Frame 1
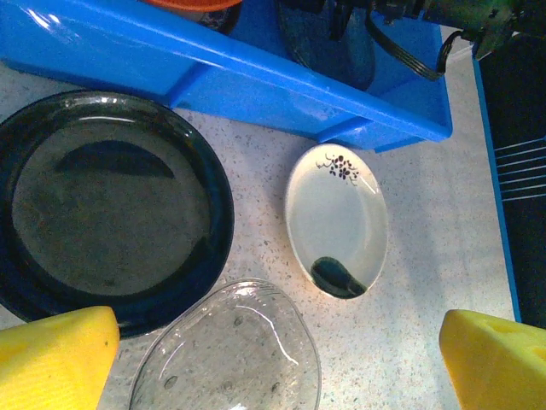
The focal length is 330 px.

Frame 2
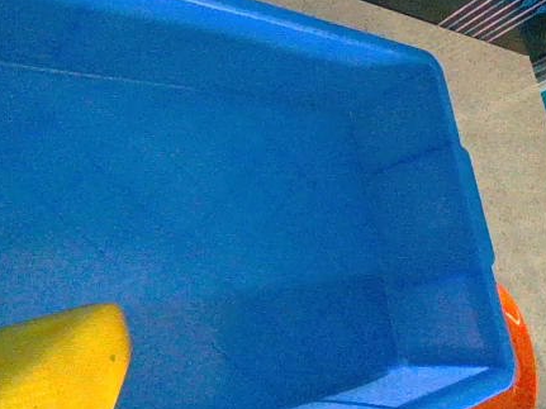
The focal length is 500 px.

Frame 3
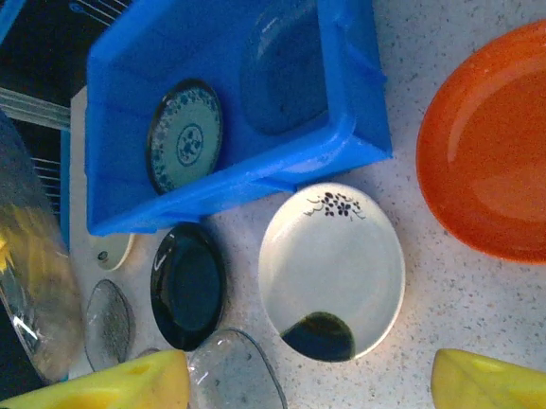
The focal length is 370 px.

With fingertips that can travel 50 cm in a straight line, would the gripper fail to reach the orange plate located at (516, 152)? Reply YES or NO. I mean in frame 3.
NO
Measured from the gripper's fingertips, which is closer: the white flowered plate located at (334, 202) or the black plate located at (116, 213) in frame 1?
The black plate
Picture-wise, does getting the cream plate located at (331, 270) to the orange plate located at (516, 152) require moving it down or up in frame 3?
Up
